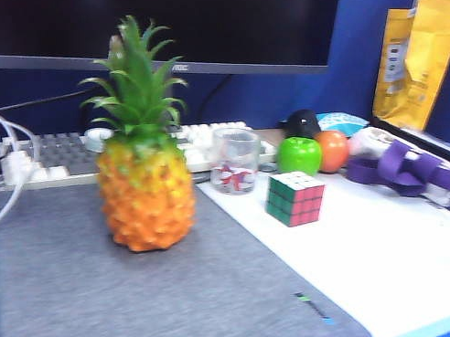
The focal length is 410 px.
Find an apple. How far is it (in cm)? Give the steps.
Position in the image: (299, 152)
Edge pixels: (278, 153), (321, 157)
Apparent span = √((321 − 278)² + (157 − 153)²) = 43 px
Actual span ≈ 7.3 cm
Depth = focal length × actual span / apparent span = 410 × 7.3 / 43 = 69.6 cm
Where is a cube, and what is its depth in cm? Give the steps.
Position in the image: (295, 194)
Edge pixels: (268, 195), (321, 202)
Apparent span = √((321 − 268)² + (202 − 195)²) = 53 px
Actual span ≈ 7.5 cm
Depth = focal length × actual span / apparent span = 410 × 7.5 / 53 = 58.0 cm
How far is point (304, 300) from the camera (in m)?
0.379
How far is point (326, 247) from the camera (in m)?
0.523
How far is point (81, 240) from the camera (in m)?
0.448
